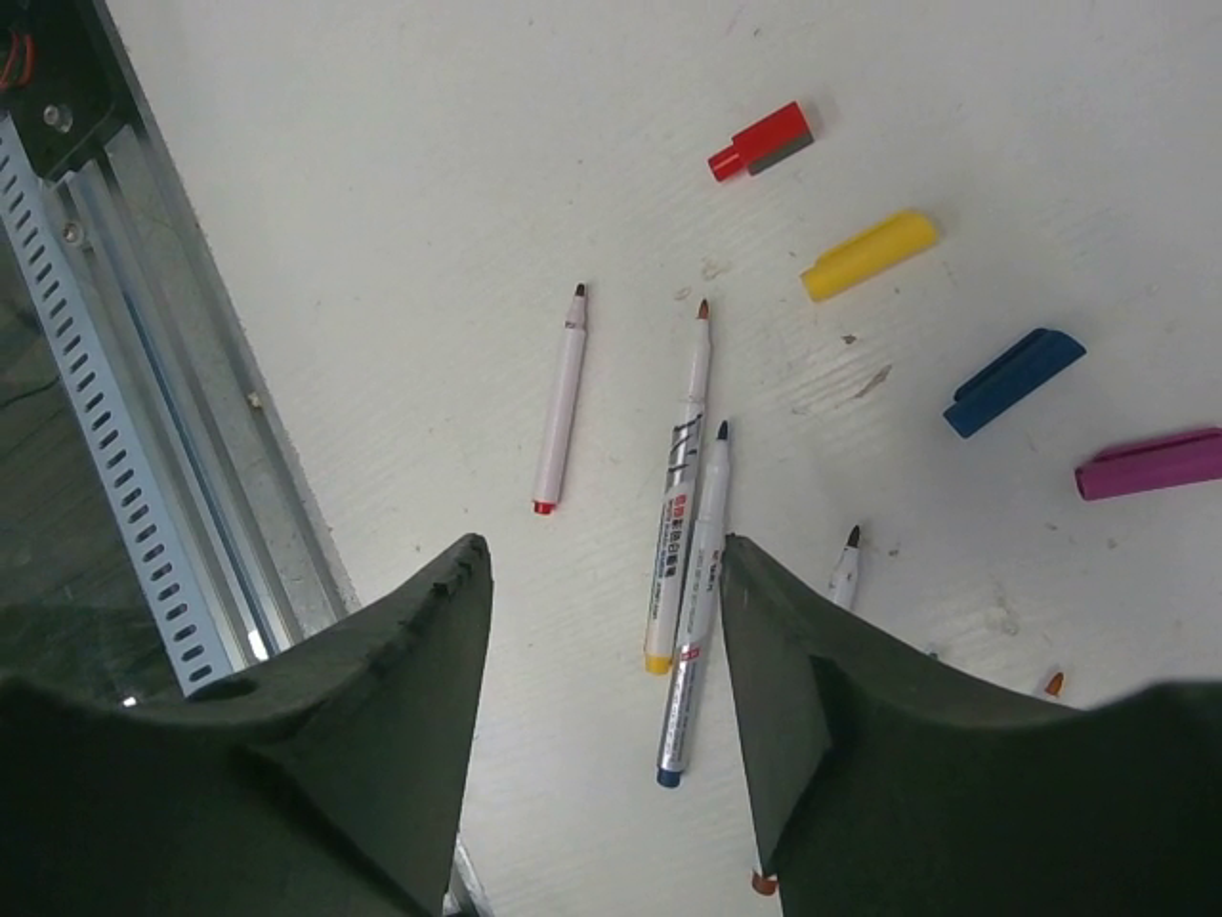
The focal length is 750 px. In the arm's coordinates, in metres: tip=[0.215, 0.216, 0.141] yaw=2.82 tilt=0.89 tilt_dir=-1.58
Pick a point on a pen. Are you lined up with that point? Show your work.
Pen: pixel (684, 438)
Where the gripper would land if lowered straight down: (734, 498)
Error right in the picture ~ -0.016 m
Error up in the picture ~ 0.021 m
Picture right, in the arm's axes = (cos(yaw), sin(yaw)) = (cos(2.82), sin(2.82)) = (-0.949, 0.316)
Picture up, in the arm's axes = (-sin(yaw), cos(yaw)) = (-0.316, -0.949)
Move = error right * picture right + error up * picture up = -0.016 * (-0.949, 0.316) + 0.021 * (-0.316, -0.949) = (0.009, -0.025) m
Target = tip + move = (0.215, 0.216) + (0.009, -0.025) = (0.224, 0.191) m
Length of the move = sqrt(0.009**2 + (-0.025)**2) = 0.027 m
Lined up (within 0.02 m)? 0.027 >= 0.02, so no
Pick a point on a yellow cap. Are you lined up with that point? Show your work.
Yellow cap: pixel (909, 230)
Where the gripper would land if lowered straight down: (734, 498)
Error right in the picture ~ 0.056 m
Error up in the picture ~ 0.087 m
Picture right, in the arm's axes = (cos(yaw), sin(yaw)) = (cos(2.82), sin(2.82)) = (-0.949, 0.316)
Picture up, in the arm's axes = (-sin(yaw), cos(yaw)) = (-0.316, -0.949)
Move = error right * picture right + error up * picture up = 0.056 * (-0.949, 0.316) + 0.087 * (-0.316, -0.949) = (-0.081, -0.065) m
Target = tip + move = (0.215, 0.216) + (-0.081, -0.065) = (0.134, 0.151) m
Length of the move = sqrt((-0.081)**2 + (-0.065)**2) = 0.104 m
Lined up (within 0.02 m)? 0.104 >= 0.02, so no
